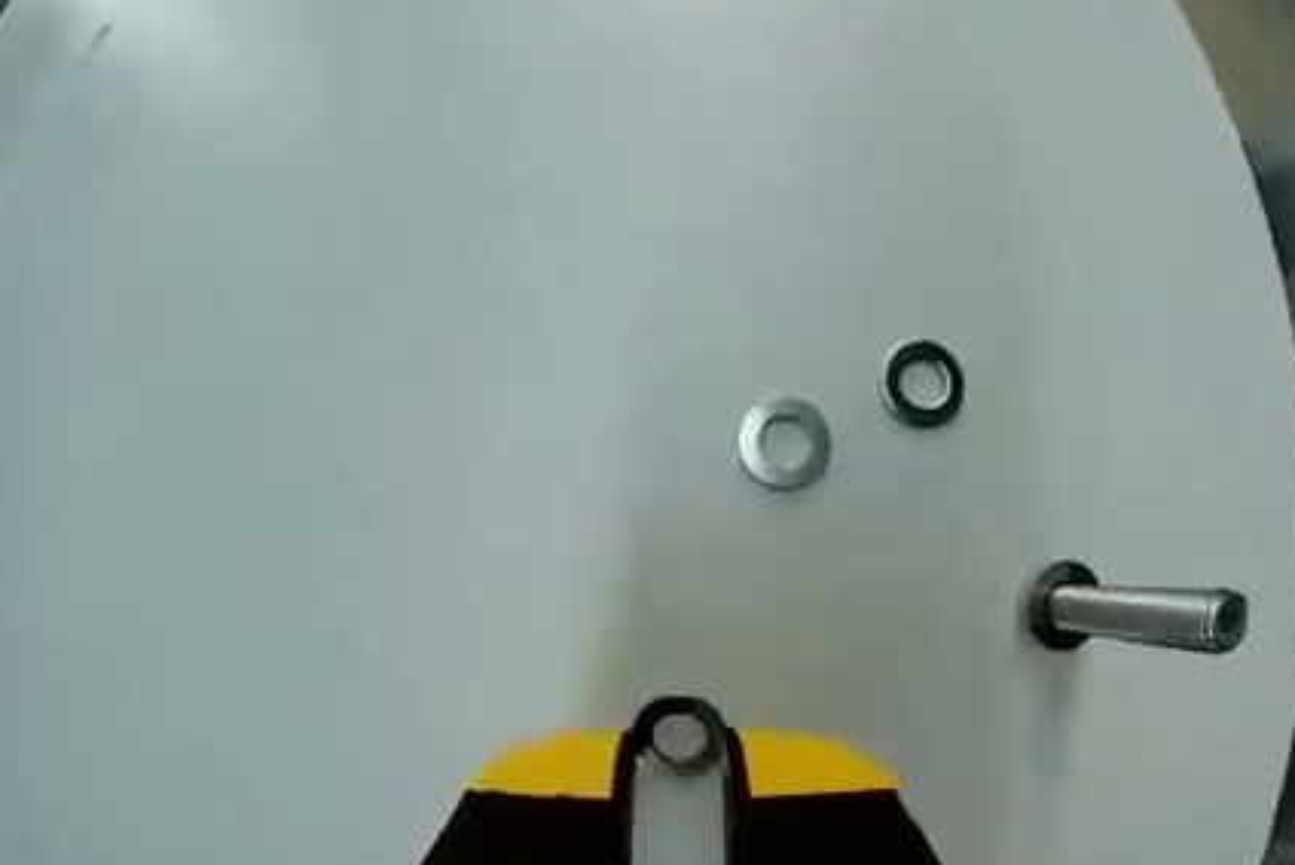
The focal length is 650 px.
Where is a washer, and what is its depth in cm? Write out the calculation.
Position in the image: (783, 411)
Endpoints: (784, 398), (784, 490)
Apparent size = 490 - 398 = 92 px
Real size: about 2.0 cm
Depth = focal length * real size / apparent size = 650 * 2.0 / 92 = 14.1 cm
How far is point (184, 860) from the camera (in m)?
0.128
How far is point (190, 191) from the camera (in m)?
0.173
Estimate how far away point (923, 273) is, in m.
0.139
